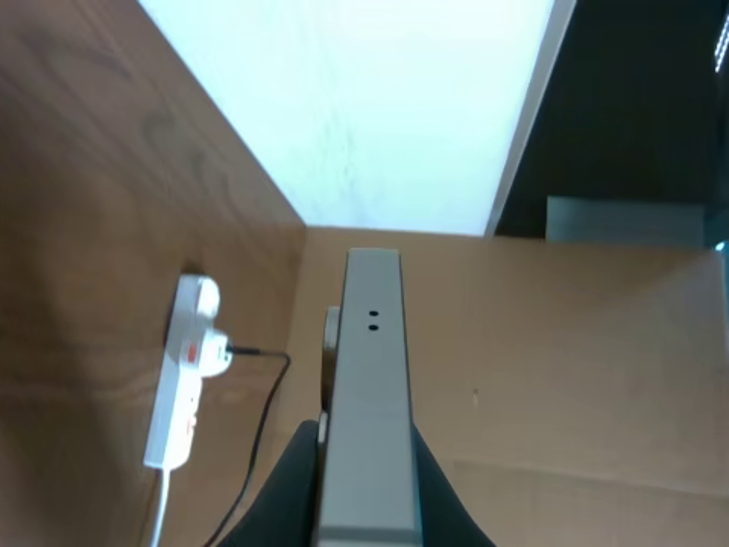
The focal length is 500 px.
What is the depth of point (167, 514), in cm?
56.6
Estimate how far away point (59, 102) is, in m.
0.361
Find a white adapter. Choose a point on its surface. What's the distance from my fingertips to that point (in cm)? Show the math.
Where the fingertips would meet: pixel (355, 448), depth ≈ 9.5 cm
White adapter: pixel (196, 344), depth ≈ 52.2 cm
Ahead = object depth - fingertip depth = 52.2 - 9.5 = 42.7 cm
Right of the fingertips ≈ -17.2 cm
Down from the fingertips ≈ 4.0 cm
Distance = √(ahead² + right² + down²) = √(42.7² + (-17.2)² + 4.0²) = 46.2 cm
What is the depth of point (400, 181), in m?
0.762
